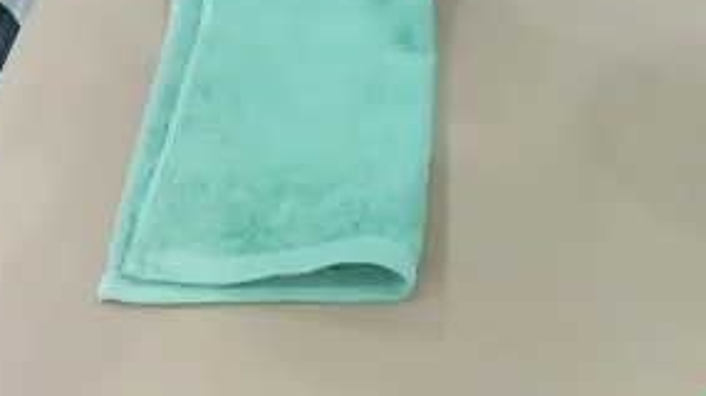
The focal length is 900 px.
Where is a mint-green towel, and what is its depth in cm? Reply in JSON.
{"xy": [276, 186], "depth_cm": 50.8}
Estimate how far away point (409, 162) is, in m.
0.516
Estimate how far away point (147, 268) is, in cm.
47.4
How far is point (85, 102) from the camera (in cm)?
56.2
